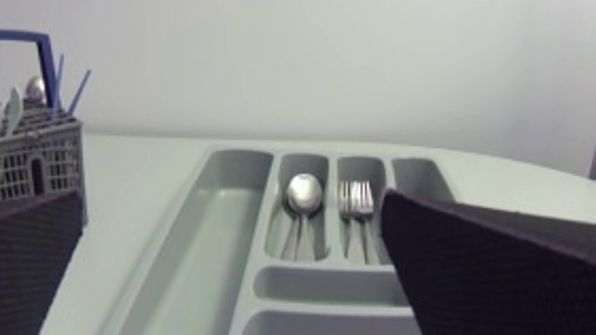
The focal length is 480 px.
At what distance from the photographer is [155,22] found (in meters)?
0.737

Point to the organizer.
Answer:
(194, 295)

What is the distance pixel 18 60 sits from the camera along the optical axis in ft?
2.419

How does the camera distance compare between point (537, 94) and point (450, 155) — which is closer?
point (450, 155)

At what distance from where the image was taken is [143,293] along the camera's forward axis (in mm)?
345

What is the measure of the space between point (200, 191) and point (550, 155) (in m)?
0.732

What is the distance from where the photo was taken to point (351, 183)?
1.927 feet

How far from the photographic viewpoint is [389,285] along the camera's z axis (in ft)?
1.230

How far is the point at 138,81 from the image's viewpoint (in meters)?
0.772

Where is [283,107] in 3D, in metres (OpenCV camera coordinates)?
(-0.025, -0.102, 0.810)

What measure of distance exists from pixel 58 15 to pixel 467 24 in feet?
2.337

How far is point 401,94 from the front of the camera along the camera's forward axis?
82.0 centimetres

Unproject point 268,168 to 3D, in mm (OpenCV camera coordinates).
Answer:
(-36, 1, 589)

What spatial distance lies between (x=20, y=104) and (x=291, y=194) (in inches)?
12.07

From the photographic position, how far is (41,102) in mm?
489

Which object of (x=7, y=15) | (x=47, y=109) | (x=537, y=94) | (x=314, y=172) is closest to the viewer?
(x=47, y=109)

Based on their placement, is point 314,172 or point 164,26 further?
point 164,26

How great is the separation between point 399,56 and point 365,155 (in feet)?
0.948
